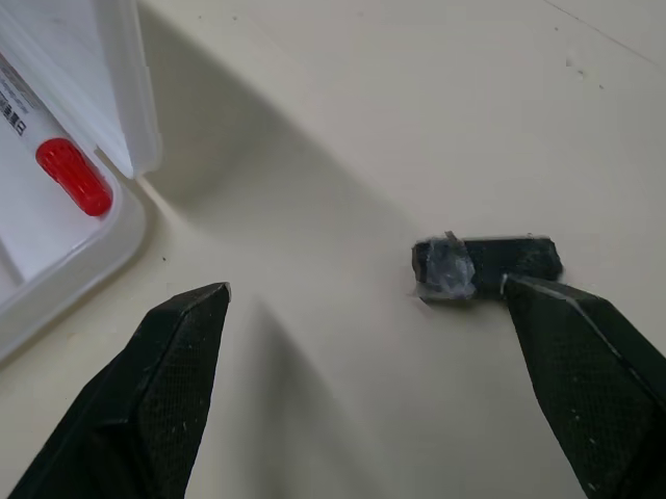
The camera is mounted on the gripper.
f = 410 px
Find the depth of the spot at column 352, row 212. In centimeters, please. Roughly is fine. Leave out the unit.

13

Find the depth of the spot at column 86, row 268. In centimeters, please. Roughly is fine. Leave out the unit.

12

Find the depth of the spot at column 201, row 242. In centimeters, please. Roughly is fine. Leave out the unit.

13

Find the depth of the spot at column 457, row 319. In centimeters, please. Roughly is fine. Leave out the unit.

12

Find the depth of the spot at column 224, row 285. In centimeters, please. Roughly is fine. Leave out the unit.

10

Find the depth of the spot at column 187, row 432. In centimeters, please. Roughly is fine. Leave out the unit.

7

